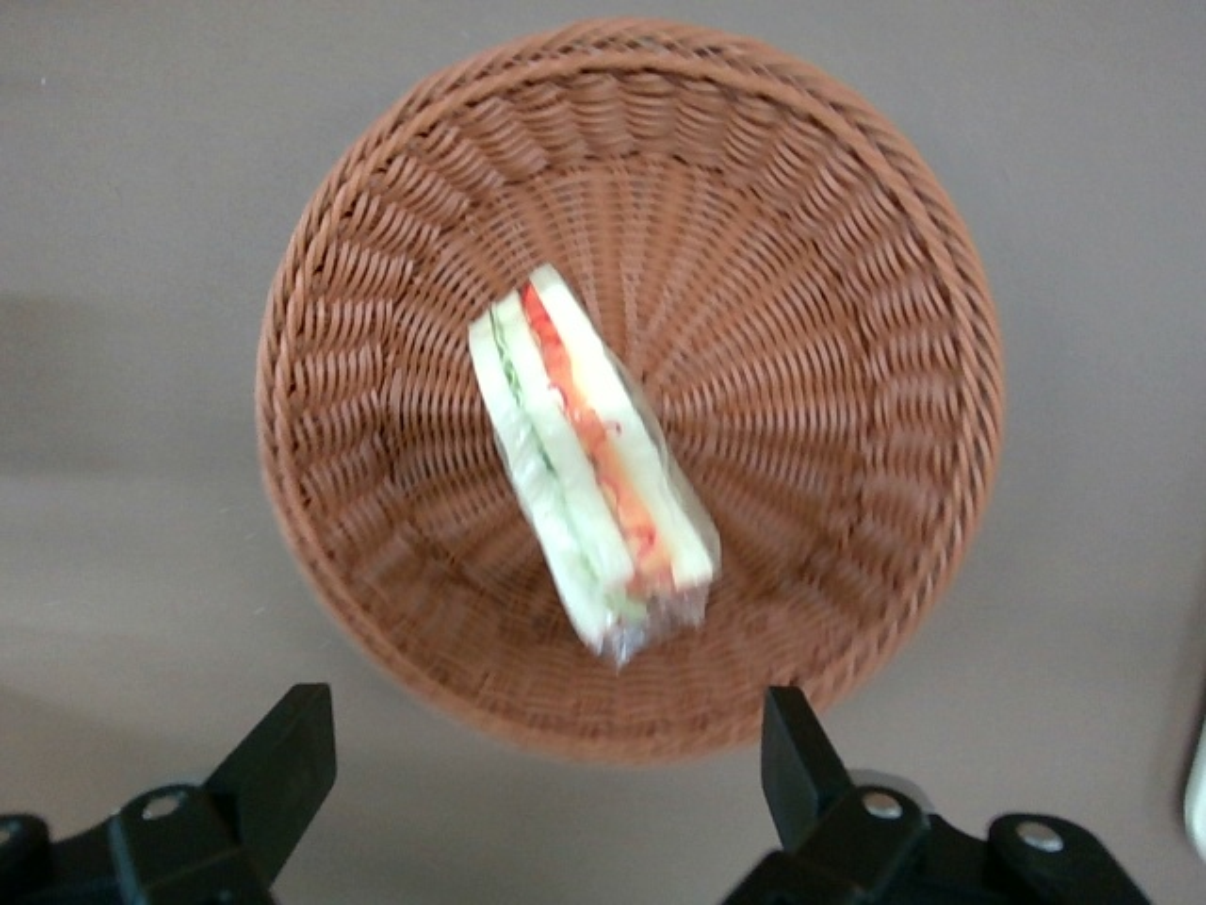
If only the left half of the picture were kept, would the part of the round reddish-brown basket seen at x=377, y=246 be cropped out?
No

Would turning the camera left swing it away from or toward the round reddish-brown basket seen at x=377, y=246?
Toward

